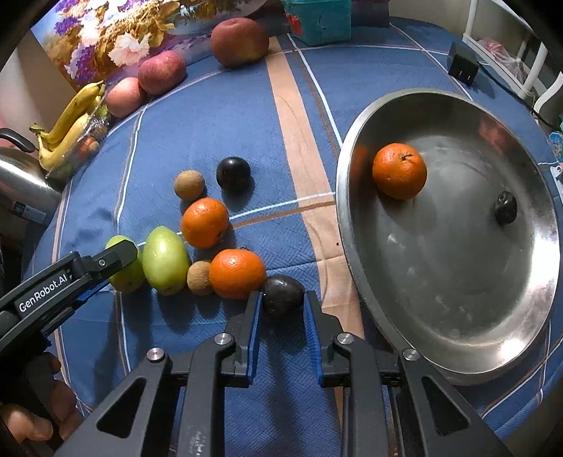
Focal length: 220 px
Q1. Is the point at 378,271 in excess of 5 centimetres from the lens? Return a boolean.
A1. True

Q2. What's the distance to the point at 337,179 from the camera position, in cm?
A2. 12.6 centimetres.

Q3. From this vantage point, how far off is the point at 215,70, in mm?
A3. 242 millimetres.

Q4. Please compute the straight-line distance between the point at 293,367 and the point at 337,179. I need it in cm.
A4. 12.5 centimetres.

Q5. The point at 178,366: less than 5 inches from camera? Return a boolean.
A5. True

